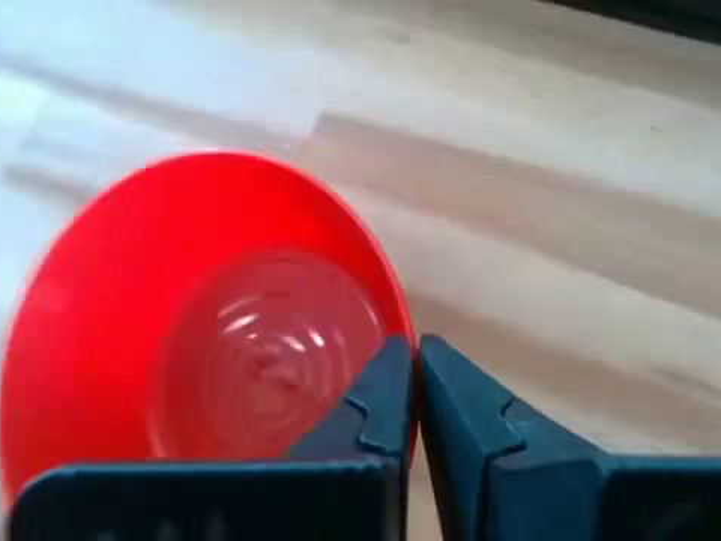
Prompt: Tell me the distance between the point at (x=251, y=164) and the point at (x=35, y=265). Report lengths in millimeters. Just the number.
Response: 122

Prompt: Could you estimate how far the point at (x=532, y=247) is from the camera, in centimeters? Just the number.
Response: 17.2

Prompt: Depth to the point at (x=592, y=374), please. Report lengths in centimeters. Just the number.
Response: 16.2

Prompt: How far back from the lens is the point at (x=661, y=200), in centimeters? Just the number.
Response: 16.9

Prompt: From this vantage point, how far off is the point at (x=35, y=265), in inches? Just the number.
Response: 7.7

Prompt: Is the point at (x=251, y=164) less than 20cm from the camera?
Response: Yep.

